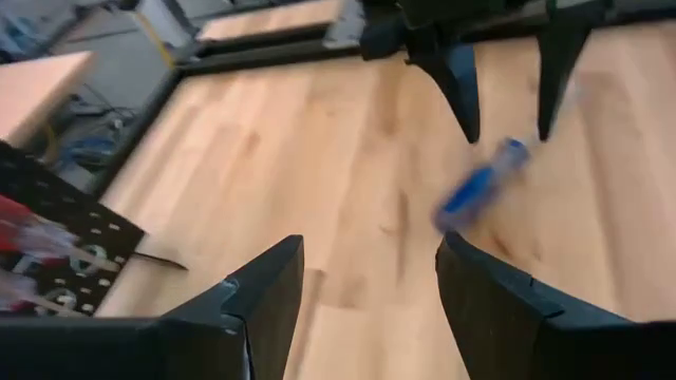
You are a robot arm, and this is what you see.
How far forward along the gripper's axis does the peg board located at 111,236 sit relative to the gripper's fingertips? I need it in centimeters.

20.8 cm more.

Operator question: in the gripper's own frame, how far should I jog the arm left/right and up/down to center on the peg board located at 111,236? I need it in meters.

Shift 0.242 m left and 0.102 m down.

